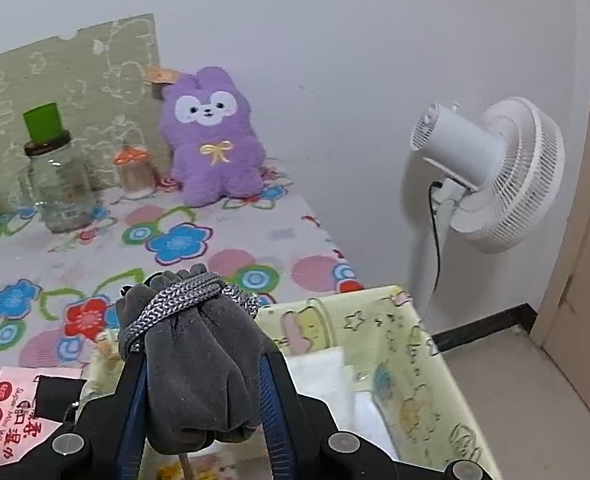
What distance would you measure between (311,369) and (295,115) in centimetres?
55.7

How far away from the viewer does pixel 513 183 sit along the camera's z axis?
59.9cm

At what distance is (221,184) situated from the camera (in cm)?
57.4

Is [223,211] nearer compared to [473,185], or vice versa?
[223,211]

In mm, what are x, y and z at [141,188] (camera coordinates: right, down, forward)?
(-238, -83, 619)

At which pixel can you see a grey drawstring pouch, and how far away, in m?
(201, 378), 0.106 m

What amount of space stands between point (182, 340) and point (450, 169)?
656 mm

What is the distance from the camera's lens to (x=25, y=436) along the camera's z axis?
102 mm

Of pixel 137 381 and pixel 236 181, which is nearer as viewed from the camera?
pixel 137 381

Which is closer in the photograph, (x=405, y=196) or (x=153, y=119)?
(x=153, y=119)

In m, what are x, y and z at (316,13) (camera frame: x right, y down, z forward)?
(0.055, -0.383, 0.636)

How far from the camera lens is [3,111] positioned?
21.35 inches

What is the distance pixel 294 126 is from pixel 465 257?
24.40 inches

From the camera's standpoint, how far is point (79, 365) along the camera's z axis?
0.331 meters

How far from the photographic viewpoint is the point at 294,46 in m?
0.654

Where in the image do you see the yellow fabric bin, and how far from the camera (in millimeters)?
(430, 378), 210 millimeters

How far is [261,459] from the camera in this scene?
24.0cm

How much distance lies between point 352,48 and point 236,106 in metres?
0.257

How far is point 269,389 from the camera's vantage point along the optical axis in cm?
10.2
